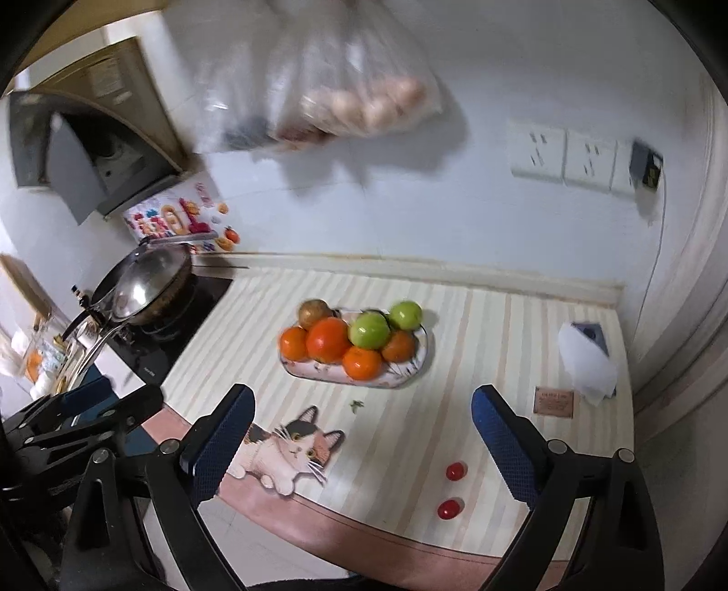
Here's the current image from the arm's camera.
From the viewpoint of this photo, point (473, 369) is 43.7 centimeters away.
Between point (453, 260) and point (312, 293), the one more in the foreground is point (453, 260).
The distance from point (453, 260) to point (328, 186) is 29.0 centimeters.
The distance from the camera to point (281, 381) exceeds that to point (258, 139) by 15.6 centimeters.
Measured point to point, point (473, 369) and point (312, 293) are 39.4 centimeters apart.
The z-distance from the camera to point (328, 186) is 51.1 centimeters.
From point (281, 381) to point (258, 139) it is 42.4 centimeters.
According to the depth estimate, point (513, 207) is 40.3 centimeters from the camera.
